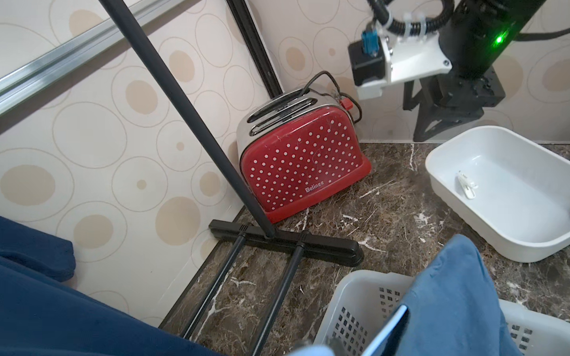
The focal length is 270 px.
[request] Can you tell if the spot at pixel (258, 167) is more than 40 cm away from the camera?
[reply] Yes
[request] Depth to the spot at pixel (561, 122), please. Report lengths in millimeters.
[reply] 486 mm
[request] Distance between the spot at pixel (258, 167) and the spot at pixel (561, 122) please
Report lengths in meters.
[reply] 0.624 m
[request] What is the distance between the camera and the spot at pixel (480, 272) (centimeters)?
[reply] 20.3 cm
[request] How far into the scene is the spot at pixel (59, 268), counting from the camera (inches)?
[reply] 16.1 in
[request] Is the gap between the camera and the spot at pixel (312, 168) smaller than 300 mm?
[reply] No
